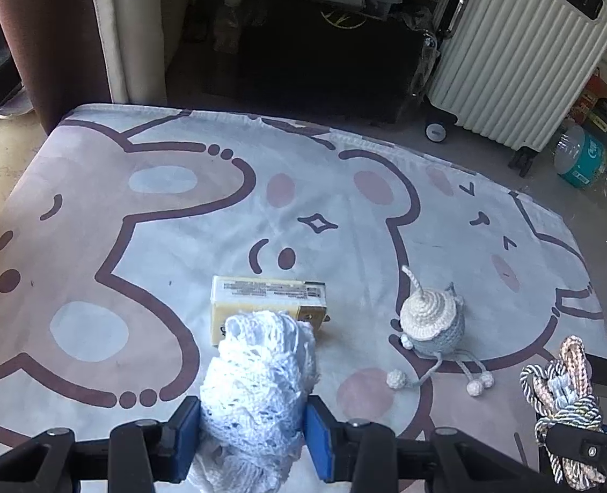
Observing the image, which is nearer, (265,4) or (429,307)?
(429,307)

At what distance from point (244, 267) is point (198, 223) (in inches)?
2.38

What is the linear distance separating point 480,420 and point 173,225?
1.013 feet

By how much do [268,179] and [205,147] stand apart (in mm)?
77

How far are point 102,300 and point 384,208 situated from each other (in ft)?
0.94

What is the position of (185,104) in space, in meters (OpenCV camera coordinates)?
(-0.212, -0.274, 0.702)

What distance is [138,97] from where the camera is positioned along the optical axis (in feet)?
1.42

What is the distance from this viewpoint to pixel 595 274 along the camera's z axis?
790mm

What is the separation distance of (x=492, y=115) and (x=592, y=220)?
46.5 cm

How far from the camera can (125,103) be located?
43.2 centimetres

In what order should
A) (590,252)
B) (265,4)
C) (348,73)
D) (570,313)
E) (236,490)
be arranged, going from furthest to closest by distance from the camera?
(590,252), (348,73), (265,4), (570,313), (236,490)

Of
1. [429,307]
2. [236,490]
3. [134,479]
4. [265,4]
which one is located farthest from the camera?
[265,4]

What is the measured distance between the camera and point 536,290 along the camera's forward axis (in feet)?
1.34

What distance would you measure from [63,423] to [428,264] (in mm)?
341

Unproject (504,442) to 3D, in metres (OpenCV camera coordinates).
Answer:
(0.176, 0.154, 0.279)

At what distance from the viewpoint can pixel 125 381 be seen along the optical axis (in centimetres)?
24.1

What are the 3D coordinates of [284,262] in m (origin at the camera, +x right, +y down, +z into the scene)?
(-0.016, 0.013, 0.334)

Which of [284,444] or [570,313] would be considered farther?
[570,313]

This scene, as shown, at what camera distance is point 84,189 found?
0.34 metres

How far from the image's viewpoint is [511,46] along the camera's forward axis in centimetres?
69.0

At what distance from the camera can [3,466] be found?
59 millimetres

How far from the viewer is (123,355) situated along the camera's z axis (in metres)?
0.25

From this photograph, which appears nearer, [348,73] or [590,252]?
[348,73]
